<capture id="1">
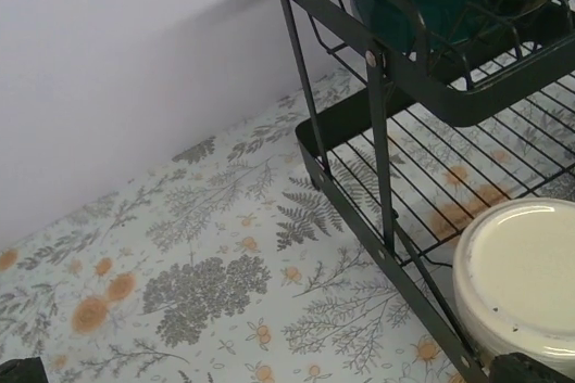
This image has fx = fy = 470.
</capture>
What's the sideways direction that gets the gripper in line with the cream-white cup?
right

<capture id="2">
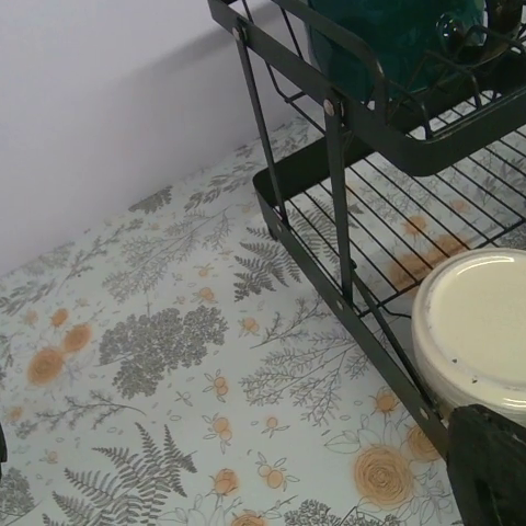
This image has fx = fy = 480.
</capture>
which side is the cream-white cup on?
right

